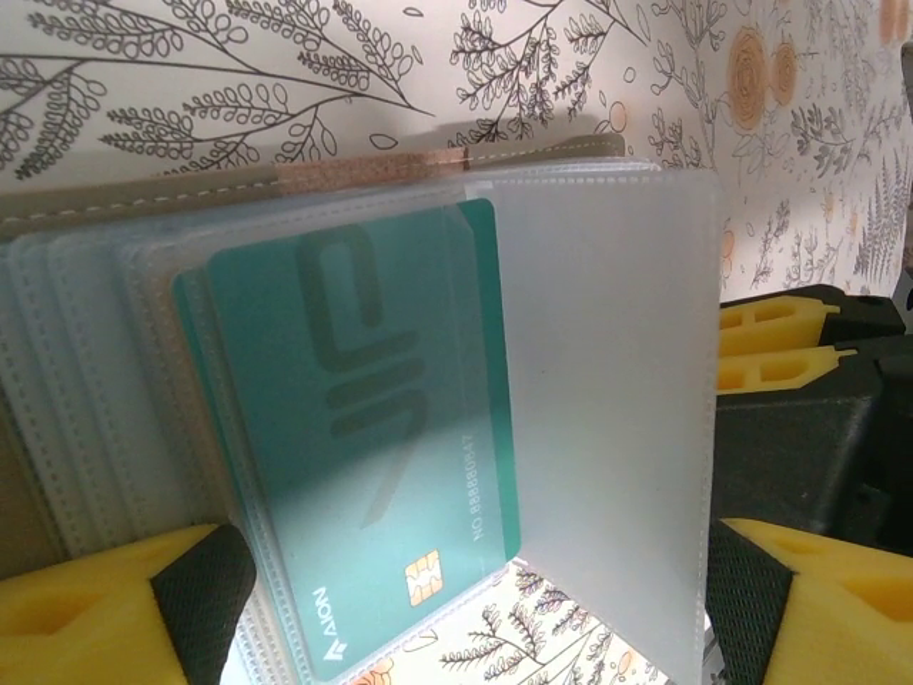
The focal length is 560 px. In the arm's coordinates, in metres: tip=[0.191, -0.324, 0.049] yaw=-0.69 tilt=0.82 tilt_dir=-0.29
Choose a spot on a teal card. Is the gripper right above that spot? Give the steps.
Teal card: pixel (358, 473)
Spot straight below the gripper: (392, 505)
Error right in the image: about -0.008 m
Error up in the image: about 0.009 m
Image right, in the arm's axes = (cos(yaw), sin(yaw)) = (cos(-0.69), sin(-0.69)) = (0.771, -0.637)
Image up, in the arm's axes = (-sin(yaw), cos(yaw)) = (0.637, 0.771)
Move = error right * image right + error up * image up = -0.008 * (0.771, -0.637) + 0.009 * (0.637, 0.771) = (0.000, 0.012) m
Target = tip + move = (0.191, -0.324) + (0.000, 0.012) = (0.191, -0.312) m
Length of the move = sqrt(0.000^2 + 0.012^2) = 0.012 m
Lined up (within 0.02 m)? 0.012 < 0.02, so yes
